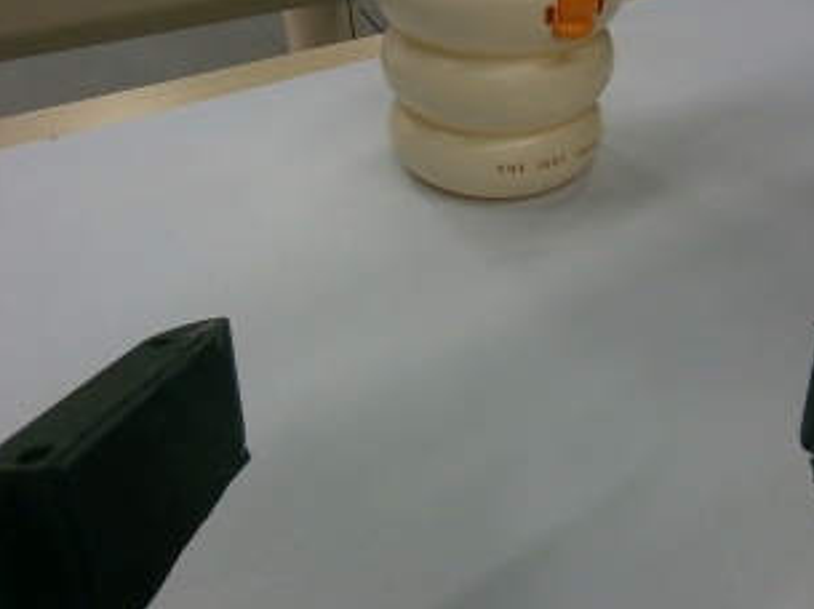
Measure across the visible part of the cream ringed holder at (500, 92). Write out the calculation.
True span ~ 9.1 cm
Opposite edges: (390, 86), (604, 86)
Span in pixels = 604 - 390 = 214 px
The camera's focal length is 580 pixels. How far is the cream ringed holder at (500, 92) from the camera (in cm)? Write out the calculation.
Distance from the camera = focal length * true span / span in pixels = 580 * 9.1 / 214 = 24.7 cm
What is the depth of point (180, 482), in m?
0.071
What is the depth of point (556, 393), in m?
0.190
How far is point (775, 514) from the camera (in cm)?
16.1
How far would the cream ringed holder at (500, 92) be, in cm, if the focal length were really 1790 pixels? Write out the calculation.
Distance from the camera = focal length * true span / span in pixels = 1790 * 9.1 / 214 = 76.1 cm
